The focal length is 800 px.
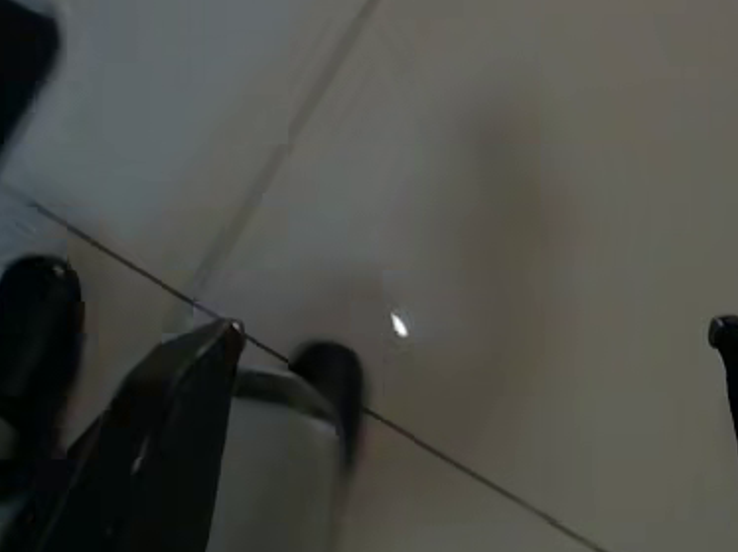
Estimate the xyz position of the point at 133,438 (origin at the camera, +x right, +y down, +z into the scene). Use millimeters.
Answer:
(-23, 16, 81)

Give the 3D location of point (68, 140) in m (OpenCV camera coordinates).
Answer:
(-0.241, -0.109, 0.651)

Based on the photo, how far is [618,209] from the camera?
2.031 feet

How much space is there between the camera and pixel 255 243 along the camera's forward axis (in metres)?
0.64

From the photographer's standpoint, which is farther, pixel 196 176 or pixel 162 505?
pixel 196 176

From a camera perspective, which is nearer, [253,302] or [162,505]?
[162,505]

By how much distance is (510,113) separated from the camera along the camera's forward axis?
62.2 centimetres

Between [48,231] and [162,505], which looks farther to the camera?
[48,231]

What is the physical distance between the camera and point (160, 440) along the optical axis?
3.26 inches

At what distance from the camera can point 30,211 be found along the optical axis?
0.67m

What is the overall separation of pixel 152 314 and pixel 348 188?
188 mm

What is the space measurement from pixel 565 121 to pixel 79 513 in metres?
0.59

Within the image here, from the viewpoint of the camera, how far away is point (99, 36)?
652 millimetres

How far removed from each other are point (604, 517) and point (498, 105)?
0.33 meters

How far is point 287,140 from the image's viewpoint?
640mm

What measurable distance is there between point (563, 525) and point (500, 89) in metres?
0.34

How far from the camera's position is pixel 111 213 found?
64.6 cm

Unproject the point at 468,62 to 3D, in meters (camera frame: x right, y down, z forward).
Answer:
(0.078, -0.168, 0.617)

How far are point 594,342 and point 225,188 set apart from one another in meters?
0.32

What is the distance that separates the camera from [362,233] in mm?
638

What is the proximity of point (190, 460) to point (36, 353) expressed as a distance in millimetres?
542
